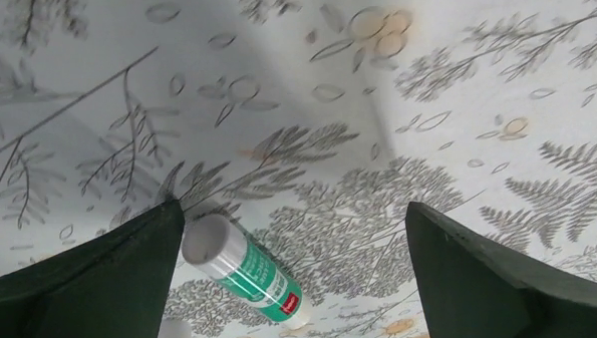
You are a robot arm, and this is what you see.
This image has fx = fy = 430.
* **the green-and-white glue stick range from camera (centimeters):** 16
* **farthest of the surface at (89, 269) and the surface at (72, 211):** surface at (72, 211)
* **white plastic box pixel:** No white plastic box in view
